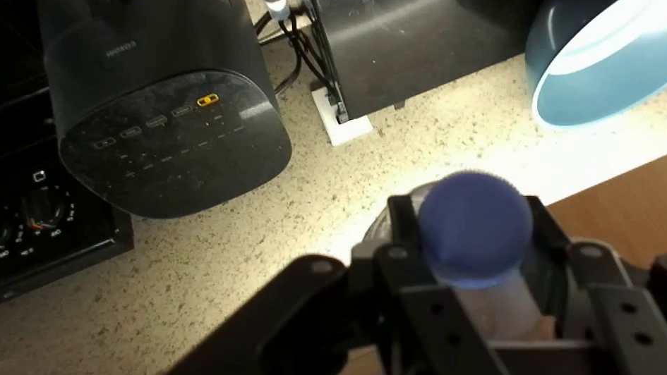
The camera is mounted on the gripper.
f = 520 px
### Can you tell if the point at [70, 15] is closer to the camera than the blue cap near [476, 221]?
No

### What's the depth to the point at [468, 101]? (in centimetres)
Approximately 82.2 centimetres.

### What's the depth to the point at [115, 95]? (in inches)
Depth: 23.0 inches.

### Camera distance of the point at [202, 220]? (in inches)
About 32.5 inches.

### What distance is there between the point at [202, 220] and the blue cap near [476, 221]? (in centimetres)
The distance is about 73.0 centimetres.

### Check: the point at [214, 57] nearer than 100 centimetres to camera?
Yes

